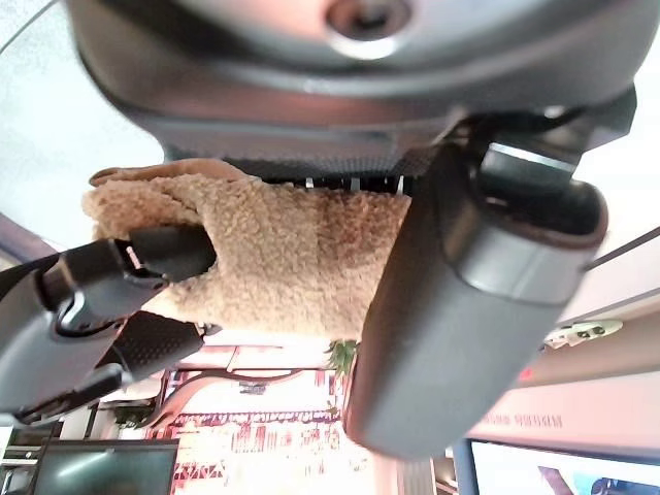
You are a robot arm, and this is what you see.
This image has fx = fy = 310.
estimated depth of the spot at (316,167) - 8 centimetres
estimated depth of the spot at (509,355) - 8 centimetres
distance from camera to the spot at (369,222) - 10 centimetres
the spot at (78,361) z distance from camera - 14 centimetres
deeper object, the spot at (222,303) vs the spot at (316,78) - the spot at (222,303)
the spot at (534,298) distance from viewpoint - 6 centimetres
